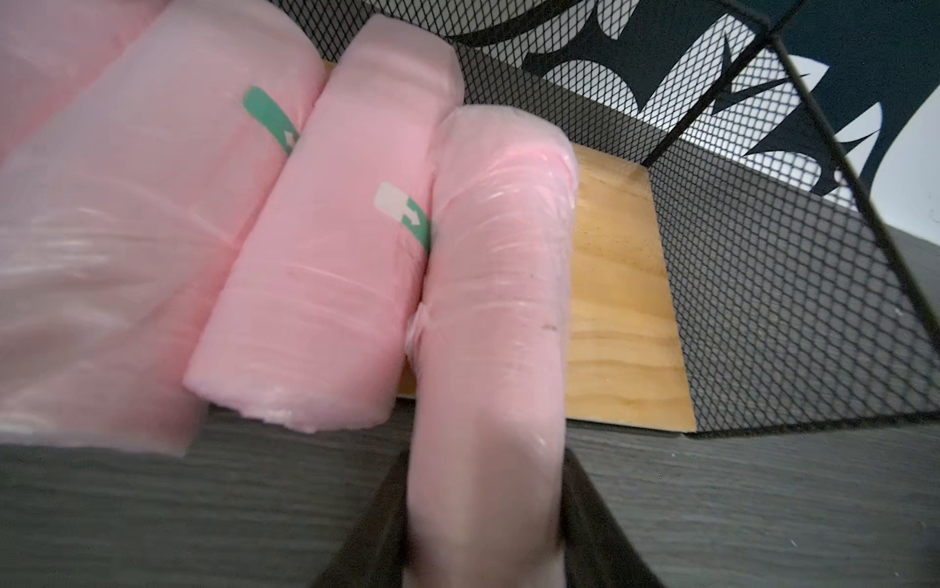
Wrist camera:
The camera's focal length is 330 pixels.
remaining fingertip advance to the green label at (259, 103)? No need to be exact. 5 centimeters
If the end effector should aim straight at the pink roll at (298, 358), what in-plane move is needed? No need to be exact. 4 centimeters to the left, 4 centimeters up
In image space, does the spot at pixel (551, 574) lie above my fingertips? No
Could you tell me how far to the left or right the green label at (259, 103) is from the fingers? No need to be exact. 7 centimeters to the left
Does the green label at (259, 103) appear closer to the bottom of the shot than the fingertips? No
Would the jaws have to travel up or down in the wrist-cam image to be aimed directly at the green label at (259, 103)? Up
